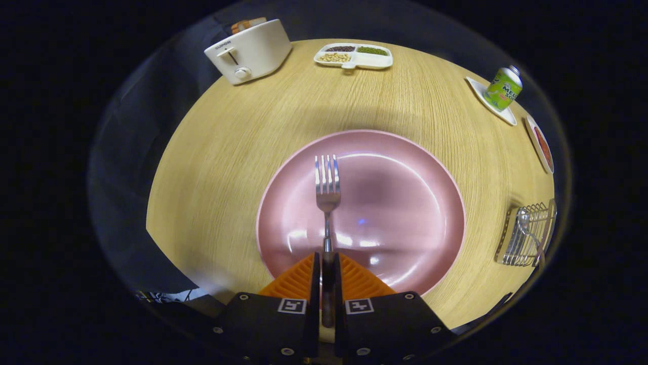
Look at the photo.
Say which is more distant from the camera: the tabletop @ (243, 132) or the pink plate @ (405, 172).
Answer: the tabletop
Straight-line distance, the pink plate @ (405, 172) to the tabletop @ (243, 132)?
Answer: 9.4 in
What depth would a depth sensor at the camera report for the fork @ (327, 190)?
Answer: 6.7 in
